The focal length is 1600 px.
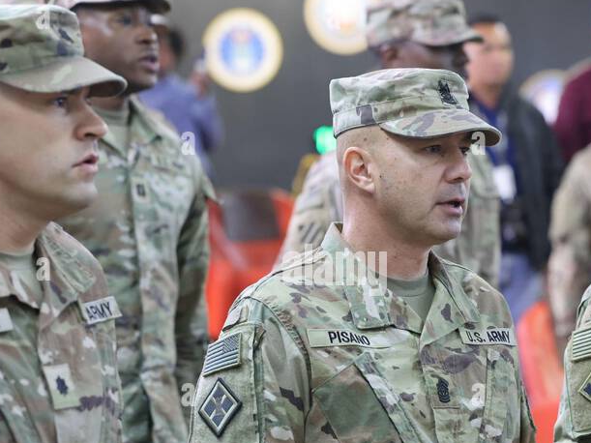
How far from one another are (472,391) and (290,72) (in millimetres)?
10508

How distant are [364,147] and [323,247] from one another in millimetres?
183

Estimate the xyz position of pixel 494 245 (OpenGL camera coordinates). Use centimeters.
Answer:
(56, -7, -447)

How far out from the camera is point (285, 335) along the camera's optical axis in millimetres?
2528

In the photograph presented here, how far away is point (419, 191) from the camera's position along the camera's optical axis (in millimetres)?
2611

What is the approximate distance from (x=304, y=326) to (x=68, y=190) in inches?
18.2

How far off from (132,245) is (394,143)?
1.43 meters

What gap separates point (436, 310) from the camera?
8.53 feet

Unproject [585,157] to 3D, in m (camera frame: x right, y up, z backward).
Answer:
(1.22, 0.27, -6.73)

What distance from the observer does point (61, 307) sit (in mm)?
2350

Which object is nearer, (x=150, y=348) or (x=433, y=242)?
(x=433, y=242)

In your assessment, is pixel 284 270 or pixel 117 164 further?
pixel 117 164

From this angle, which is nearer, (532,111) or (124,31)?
(124,31)

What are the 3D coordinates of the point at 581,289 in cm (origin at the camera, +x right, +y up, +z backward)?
(118, -28, -657)

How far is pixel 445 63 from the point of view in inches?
181

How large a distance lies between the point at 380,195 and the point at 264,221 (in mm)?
6707

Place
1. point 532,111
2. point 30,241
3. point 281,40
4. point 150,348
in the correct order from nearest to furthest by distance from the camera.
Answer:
point 30,241 → point 150,348 → point 532,111 → point 281,40

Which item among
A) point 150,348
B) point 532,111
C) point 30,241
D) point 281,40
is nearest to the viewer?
point 30,241

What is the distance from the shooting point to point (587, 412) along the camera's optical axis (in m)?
2.82

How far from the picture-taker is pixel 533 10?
13678 mm

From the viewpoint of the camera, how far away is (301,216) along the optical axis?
4212mm

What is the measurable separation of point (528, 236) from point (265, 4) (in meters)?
6.04

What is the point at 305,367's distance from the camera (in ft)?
8.26
